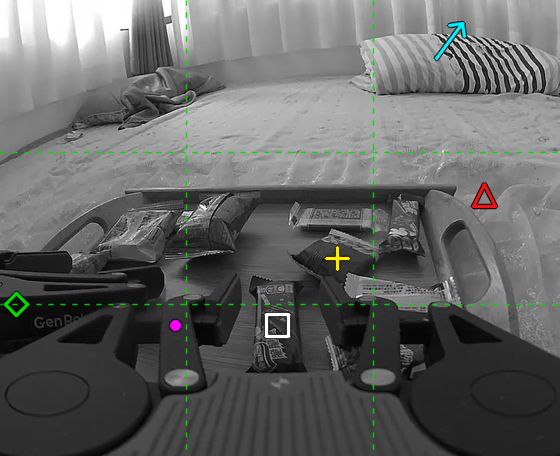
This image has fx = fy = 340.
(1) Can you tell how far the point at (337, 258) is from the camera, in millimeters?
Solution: 230 mm
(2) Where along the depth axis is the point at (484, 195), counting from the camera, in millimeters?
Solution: 299 mm
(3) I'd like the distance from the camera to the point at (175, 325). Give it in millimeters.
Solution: 80 mm
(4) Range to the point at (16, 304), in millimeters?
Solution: 84 mm
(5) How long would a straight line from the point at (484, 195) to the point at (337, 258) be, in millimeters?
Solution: 190 mm
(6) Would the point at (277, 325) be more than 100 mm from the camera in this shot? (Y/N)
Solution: Y
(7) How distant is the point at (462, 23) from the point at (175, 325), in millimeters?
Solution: 1715 mm
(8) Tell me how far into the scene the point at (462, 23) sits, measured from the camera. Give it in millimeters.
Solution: 1188 mm
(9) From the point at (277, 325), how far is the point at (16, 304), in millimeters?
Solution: 134 mm
